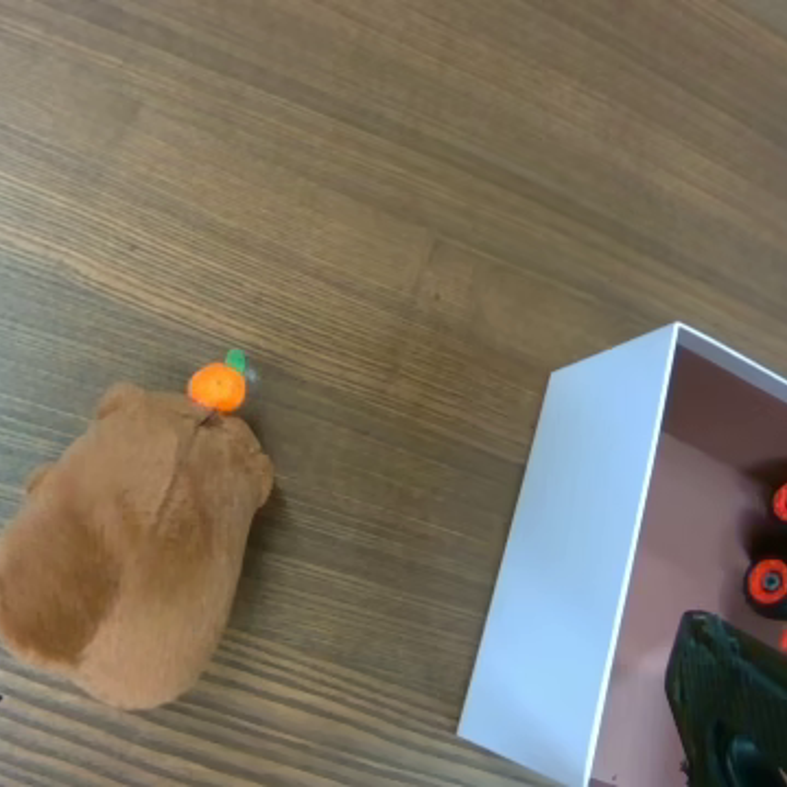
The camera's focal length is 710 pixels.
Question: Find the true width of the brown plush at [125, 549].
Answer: roughly 7.8 cm

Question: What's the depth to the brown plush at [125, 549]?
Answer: roughly 22.1 cm

